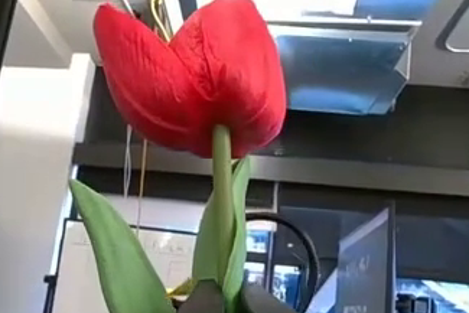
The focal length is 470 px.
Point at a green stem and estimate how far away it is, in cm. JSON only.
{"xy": [221, 133], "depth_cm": 12.0}
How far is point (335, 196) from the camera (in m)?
3.460
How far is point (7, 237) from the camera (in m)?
3.392
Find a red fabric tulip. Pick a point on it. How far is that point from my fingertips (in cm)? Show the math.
Where the fingertips would meet: at (239, 301), depth ~ 10.9 cm
Red fabric tulip: at (192, 84), depth ~ 11.8 cm
Forward = object depth - fingertip depth = 11.8 - 10.9 = 0.9 cm
Right of the fingertips ~ -1.1 cm
Down from the fingertips ~ -5.3 cm
Total distance = sqrt(forward**2 + right**2 + down**2) = sqrt(0.9**2 + (-1.1)**2 + (-5.3)**2) = 5.5 cm
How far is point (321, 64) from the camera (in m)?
2.967
